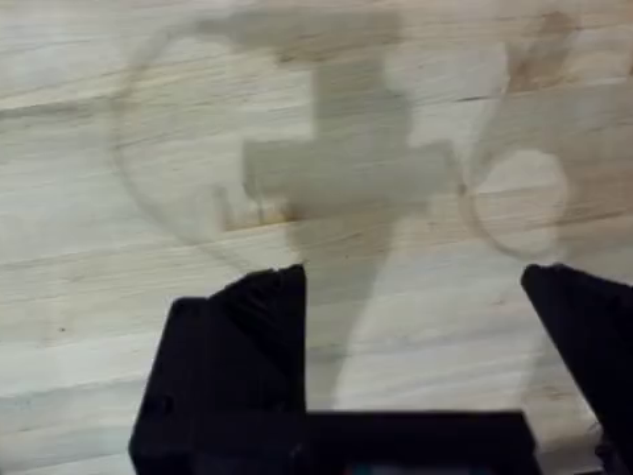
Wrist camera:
1. distance from camera to the spot at pixel <44, 91>?
Around 0.42 m.
2. distance from camera to the spot at pixel <111, 162>?
Around 0.44 m.
3. distance from camera to the spot at pixel <485, 217>?
Around 0.48 m.
4. distance from camera to the spot at pixel <425, 338>?
Around 0.51 m.
5. distance from camera to the spot at pixel <350, 161>?
Around 0.46 m.
6. distance from camera to the spot at pixel <422, 102>?
Around 0.45 m.
7. From the camera, how far is the spot at pixel <53, 116>?
Estimated at 0.42 m.
